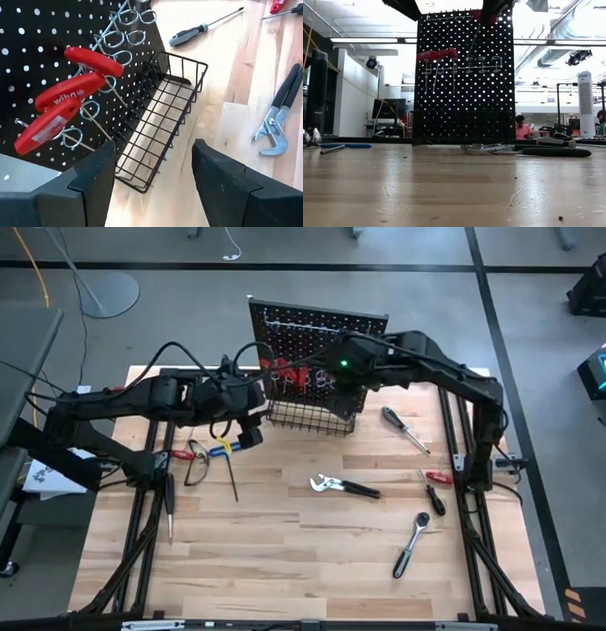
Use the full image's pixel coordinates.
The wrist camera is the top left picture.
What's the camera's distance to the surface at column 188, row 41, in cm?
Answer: 53.0 cm
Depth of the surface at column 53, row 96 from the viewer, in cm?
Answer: 19.3 cm
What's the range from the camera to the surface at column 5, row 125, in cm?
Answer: 18.5 cm
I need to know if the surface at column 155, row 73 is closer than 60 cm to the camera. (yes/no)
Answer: yes
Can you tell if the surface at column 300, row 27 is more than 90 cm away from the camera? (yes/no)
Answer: no
